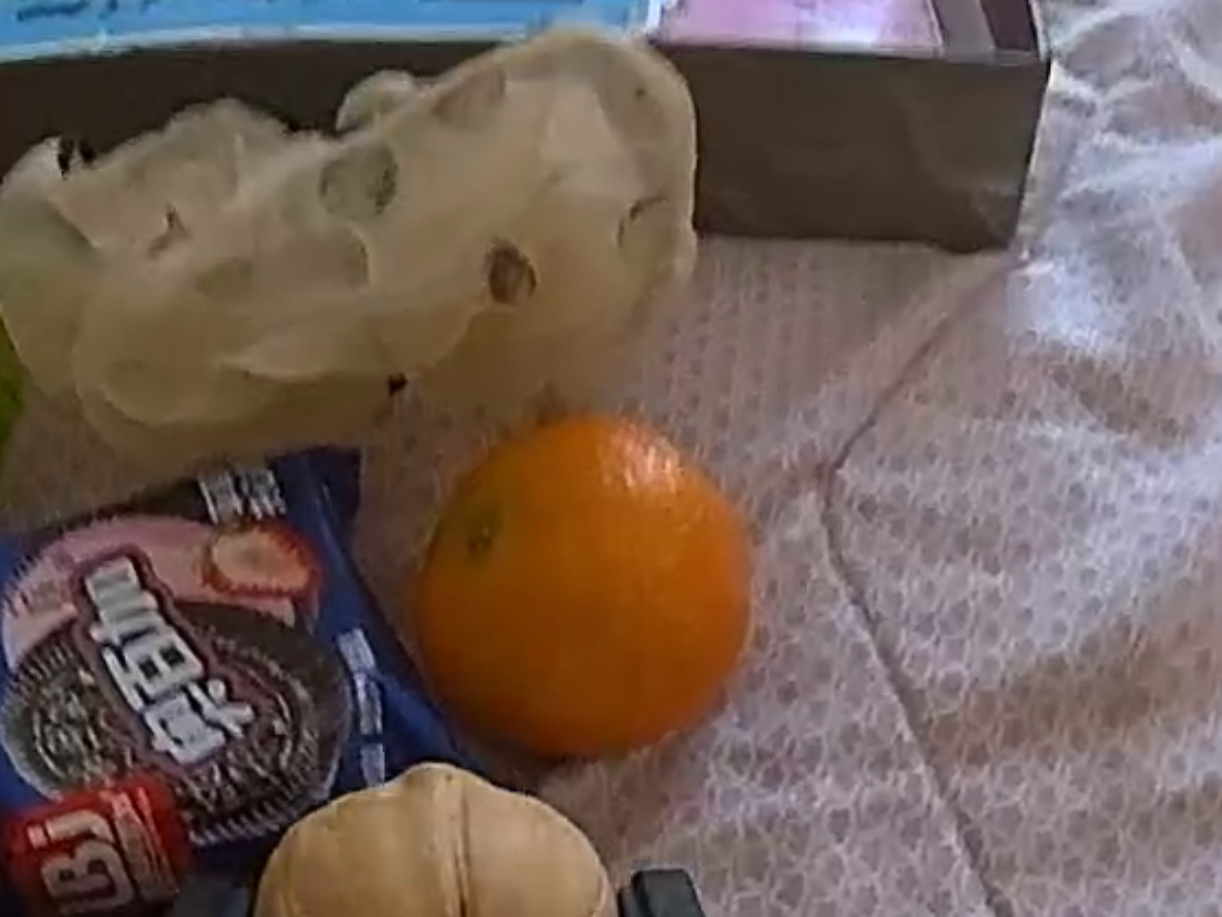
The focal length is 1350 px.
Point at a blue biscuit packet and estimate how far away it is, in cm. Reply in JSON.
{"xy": [174, 702], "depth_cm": 15.0}
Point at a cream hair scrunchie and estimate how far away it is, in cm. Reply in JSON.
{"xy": [348, 258], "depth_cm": 13.9}
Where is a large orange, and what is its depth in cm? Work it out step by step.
Position in the image: (585, 583)
Edges: (512, 751), (659, 436)
Apparent span = √((659 - 512)² + (751 - 436)²) = 348 px
Physical span ≈ 4.0 cm
Depth = focal length · physical span / apparent span = 1350 · 4.0 / 348 = 15.5 cm
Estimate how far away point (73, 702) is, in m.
0.151
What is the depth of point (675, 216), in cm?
15.7
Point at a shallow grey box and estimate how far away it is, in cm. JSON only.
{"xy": [853, 163], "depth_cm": 21.1}
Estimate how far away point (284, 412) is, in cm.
15.8
